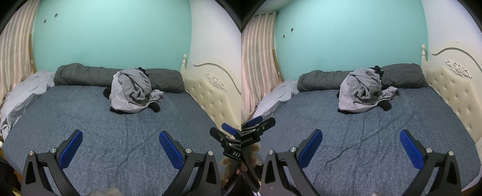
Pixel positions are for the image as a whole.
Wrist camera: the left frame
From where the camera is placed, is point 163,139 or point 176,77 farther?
point 176,77

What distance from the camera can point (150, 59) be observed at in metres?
1.189

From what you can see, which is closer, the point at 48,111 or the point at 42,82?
the point at 48,111

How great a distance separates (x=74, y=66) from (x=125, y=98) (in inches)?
32.32

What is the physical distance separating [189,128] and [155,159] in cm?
43.6

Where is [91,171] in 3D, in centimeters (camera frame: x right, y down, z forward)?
(-13.7, 32.9, 34.3)

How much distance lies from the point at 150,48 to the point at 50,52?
5.196 ft

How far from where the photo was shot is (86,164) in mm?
374

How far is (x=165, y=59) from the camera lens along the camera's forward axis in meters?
1.161

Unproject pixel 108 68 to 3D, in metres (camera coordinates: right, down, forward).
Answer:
(-0.170, -0.504, 1.271)

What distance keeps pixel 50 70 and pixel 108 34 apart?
112.7 centimetres

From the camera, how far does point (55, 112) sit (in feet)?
2.121

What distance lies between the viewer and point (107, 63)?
48.67 inches

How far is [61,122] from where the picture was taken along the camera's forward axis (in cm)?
57.4

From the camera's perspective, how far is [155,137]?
1.798ft

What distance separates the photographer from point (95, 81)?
1035mm

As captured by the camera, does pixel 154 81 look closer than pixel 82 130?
No
